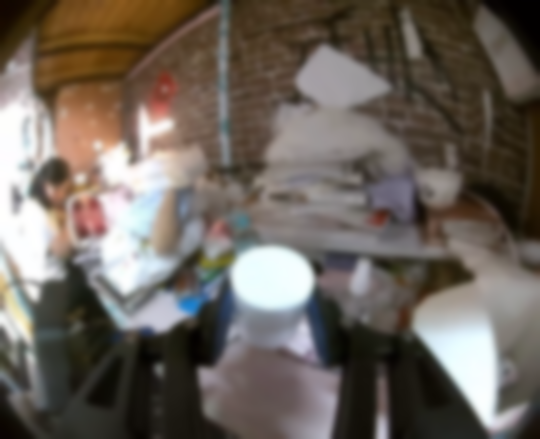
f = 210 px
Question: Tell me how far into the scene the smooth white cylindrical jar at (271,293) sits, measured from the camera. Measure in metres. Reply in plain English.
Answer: Roughly 0.090m from the viewpoint.

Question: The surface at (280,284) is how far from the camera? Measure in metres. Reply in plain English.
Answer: Maybe 0.094m.

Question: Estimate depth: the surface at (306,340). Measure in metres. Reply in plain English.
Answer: 0.243m, roughly.

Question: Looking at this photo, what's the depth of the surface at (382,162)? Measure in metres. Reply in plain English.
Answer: It's about 0.415m away.

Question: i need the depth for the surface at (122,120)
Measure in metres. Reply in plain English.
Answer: Maybe 1.189m.

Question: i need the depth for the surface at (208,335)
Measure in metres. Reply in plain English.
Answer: I'd estimate 0.071m.

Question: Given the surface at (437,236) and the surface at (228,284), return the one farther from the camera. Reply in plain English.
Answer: The surface at (437,236) is further.

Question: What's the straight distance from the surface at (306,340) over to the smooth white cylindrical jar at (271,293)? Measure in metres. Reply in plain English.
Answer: Roughly 0.199m.

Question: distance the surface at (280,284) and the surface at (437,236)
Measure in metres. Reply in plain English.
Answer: Around 0.321m.

